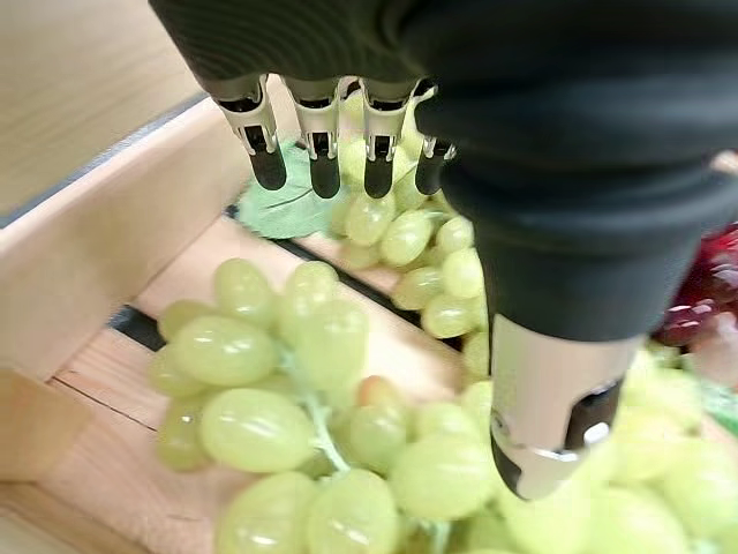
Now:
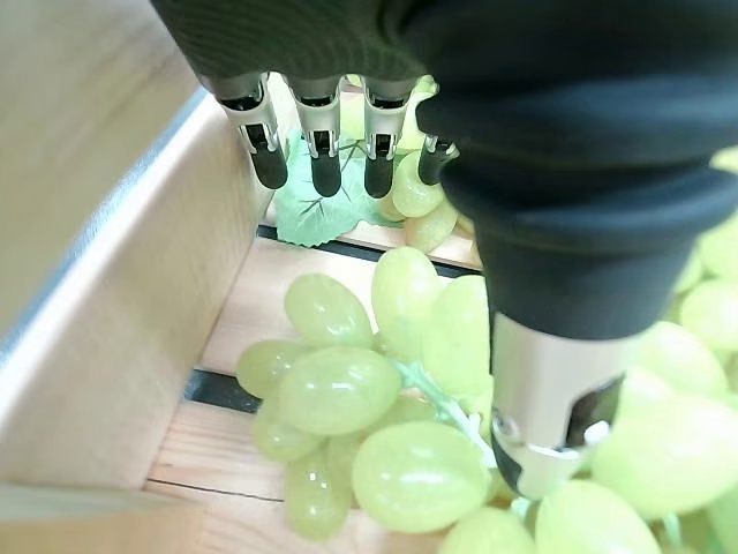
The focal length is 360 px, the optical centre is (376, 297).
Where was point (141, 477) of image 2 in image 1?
[48, 373]
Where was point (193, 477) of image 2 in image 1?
[91, 388]
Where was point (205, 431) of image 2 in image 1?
[116, 356]
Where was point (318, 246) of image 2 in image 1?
[272, 239]
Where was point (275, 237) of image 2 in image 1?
[238, 220]
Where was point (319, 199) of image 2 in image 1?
[286, 201]
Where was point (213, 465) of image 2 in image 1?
[112, 385]
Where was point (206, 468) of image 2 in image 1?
[105, 385]
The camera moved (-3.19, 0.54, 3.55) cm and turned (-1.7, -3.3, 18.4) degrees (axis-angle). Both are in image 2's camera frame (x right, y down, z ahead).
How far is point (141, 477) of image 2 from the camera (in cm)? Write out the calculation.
Same point in image 1: (48, 373)
Lens distortion: small
Corrected for the turn = (48, 373) rotated by (1.7, 3.3, -18.4) degrees = (123, 450)
Disparity in y = 450 - 477 = -27 px
Pixels from centre = 450 - 297 = 153 px
Depth = (focal length * move down - pixels from centre * move ahead) / disparity = (360 * 0.54 - 153 * 3.55) / (-27) = (194.4 - 543.15) / (-27) = -348.75 / (-27) = 12.9 cm
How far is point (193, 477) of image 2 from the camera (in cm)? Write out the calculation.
Same point in image 1: (91, 388)
Lens distortion: small
Corrected for the turn = (91, 388) rotated by (1.7, 3.3, -18.4) degrees = (164, 451)
Disparity in x = 164 - 193 = -29 px
Pixels from centre = 164 - 376 = -212 px
Depth = (focal length * move right - pixels from centre * move ahead) / disparity = (360 * (-3.19) - (-212) * 3.55) / (-29) = (-1148.4 - (-752.6)) / (-29) = -395.8 / (-29) = 13.6 cm
